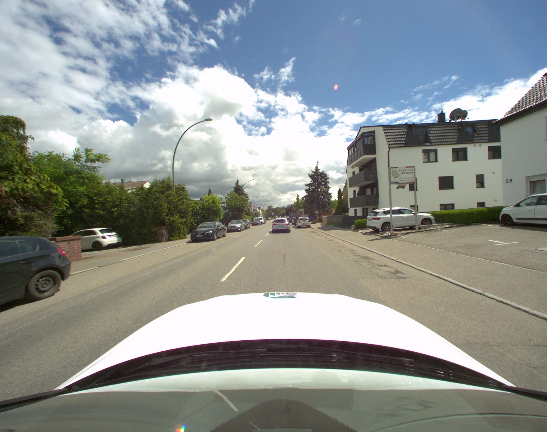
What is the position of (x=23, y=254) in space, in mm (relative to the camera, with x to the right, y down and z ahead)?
(-5415, 828, 4373)

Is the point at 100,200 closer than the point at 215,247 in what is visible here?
No

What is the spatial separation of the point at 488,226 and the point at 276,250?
38.3ft

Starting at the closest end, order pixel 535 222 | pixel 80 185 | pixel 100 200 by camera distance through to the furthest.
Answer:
pixel 535 222
pixel 80 185
pixel 100 200

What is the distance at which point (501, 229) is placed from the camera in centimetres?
997

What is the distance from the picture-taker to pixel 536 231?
8.59 m

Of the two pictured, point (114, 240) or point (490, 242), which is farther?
point (114, 240)

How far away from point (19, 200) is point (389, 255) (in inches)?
523

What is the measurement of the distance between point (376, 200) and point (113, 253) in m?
23.9

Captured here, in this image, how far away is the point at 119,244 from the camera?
14.7 m

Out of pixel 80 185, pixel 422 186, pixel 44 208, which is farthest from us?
pixel 422 186

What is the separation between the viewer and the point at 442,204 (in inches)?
814

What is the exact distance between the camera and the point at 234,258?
7892 millimetres

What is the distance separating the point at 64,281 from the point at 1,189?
169 inches

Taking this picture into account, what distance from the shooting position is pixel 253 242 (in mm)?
12848

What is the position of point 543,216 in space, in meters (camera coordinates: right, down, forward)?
(11.60, 0.05, 8.93)

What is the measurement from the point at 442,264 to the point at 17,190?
13698mm

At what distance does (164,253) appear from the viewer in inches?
411

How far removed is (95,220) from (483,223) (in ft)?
86.6

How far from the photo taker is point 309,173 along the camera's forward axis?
42.4 metres

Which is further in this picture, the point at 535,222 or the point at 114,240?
the point at 114,240

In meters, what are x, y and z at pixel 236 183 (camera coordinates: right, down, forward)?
(-11.32, -8.49, 56.51)

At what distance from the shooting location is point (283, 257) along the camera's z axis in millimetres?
7840
